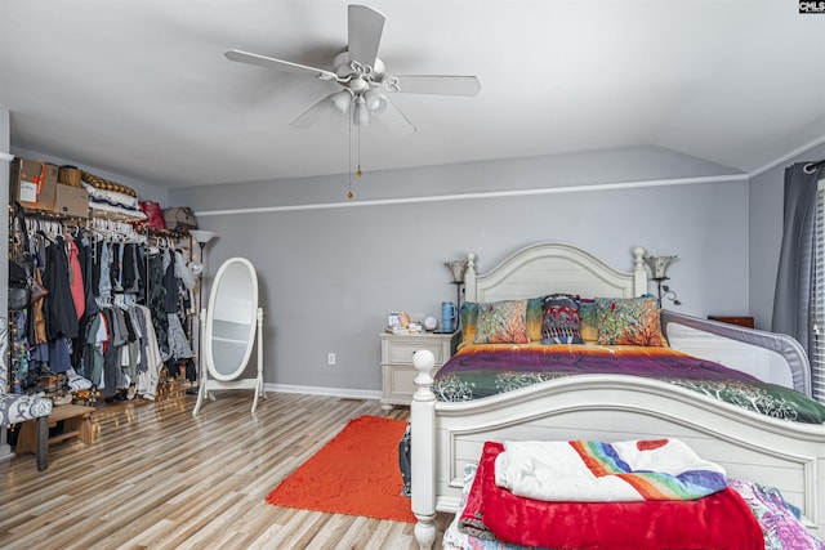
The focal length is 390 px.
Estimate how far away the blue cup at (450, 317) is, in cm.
388.5
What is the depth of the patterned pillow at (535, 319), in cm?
320.5
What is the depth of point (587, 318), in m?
3.096
